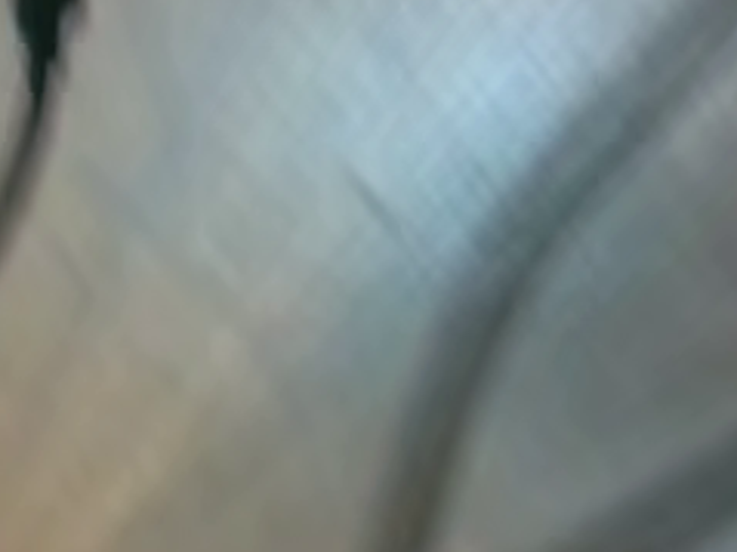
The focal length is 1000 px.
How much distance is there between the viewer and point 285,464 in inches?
10.37

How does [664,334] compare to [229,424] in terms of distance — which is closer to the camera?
[664,334]

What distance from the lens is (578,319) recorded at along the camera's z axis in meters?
0.190

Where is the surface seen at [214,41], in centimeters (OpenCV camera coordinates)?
(-3.3, -4.9, 20.8)

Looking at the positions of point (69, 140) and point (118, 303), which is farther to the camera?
point (118, 303)

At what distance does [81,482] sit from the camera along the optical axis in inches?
13.48

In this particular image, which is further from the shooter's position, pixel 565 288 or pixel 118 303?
pixel 118 303

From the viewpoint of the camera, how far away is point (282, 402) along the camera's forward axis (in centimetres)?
25.2

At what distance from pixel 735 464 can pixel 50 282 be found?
192 mm

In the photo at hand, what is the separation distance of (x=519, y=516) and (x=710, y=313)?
2.75 inches

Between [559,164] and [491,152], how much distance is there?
12mm

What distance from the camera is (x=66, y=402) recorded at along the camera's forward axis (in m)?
0.320

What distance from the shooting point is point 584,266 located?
0.603 feet

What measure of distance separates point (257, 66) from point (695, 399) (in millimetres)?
103

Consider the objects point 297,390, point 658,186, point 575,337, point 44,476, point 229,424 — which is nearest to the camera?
point 658,186

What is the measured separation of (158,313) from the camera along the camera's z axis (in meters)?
0.265

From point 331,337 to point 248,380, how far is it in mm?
36

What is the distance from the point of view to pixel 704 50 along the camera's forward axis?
0.156 metres

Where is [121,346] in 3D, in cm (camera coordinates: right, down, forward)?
(-7.2, 2.1, 28.4)

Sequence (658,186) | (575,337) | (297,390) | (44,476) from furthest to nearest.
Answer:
(44,476) → (297,390) → (575,337) → (658,186)

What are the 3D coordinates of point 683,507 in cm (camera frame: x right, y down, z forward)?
(5.7, 4.3, 19.6)

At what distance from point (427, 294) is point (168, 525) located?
0.512 ft

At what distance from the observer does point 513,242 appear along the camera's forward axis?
0.190 meters
